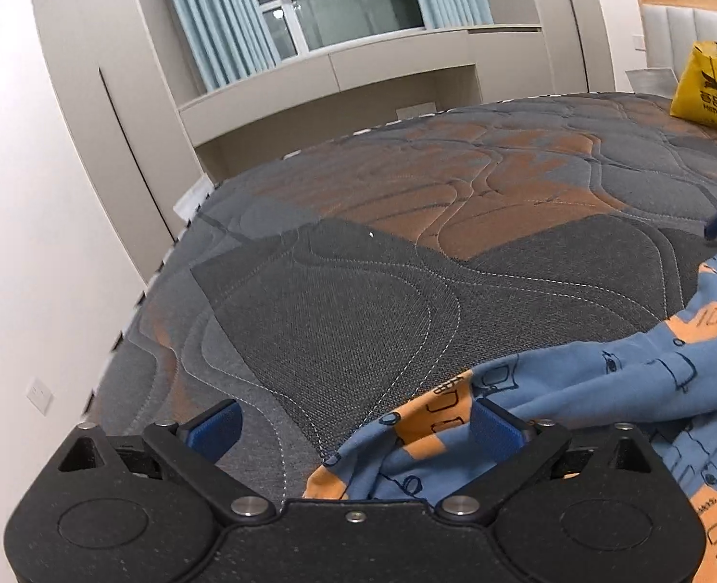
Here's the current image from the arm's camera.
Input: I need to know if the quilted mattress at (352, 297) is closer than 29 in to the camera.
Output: Yes
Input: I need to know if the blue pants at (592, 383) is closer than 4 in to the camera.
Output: No
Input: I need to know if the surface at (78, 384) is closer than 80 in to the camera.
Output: Yes
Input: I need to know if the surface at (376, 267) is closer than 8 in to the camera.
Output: No
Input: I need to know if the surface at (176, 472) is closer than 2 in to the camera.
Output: No
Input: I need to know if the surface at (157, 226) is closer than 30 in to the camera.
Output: No
